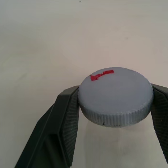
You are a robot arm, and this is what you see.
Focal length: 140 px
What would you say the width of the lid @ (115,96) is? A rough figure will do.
roughly 0.04m
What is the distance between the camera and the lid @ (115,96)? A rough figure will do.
roughly 0.08m
